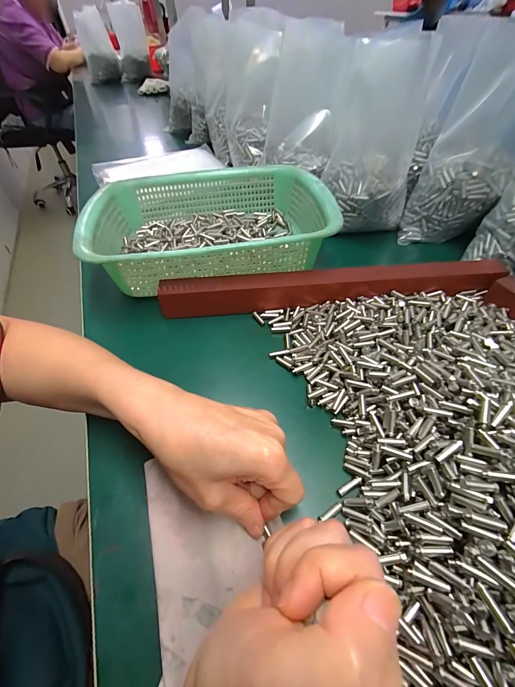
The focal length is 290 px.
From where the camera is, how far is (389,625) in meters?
0.092

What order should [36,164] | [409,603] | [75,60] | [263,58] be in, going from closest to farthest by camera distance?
[409,603]
[263,58]
[75,60]
[36,164]

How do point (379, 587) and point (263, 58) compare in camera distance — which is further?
point (263, 58)

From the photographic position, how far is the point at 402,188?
0.408 meters

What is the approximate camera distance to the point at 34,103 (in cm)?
164.6

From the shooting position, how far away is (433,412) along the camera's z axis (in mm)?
213

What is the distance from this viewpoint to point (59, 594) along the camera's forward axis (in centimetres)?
27.1

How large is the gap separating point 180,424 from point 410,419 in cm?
17.3

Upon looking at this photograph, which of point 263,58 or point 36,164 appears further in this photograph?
point 36,164

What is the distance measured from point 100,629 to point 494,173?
58.7cm

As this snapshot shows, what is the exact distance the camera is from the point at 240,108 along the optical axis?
55.1 centimetres

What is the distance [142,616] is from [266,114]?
0.695 meters

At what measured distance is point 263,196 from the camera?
471mm

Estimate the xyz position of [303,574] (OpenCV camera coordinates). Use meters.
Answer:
(0.018, 0.089, 0.112)

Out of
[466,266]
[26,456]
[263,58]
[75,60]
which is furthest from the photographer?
[75,60]

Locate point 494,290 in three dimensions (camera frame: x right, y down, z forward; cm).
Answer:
(26.5, -6.0, 32.5)

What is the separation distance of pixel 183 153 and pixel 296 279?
50.0 cm

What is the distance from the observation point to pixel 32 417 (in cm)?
47.2

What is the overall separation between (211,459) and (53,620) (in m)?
0.251

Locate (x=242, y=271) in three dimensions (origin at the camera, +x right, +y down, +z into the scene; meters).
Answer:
(-0.017, -0.084, 0.339)

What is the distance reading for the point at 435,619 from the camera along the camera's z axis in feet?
0.511

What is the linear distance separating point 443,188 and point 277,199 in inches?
9.21
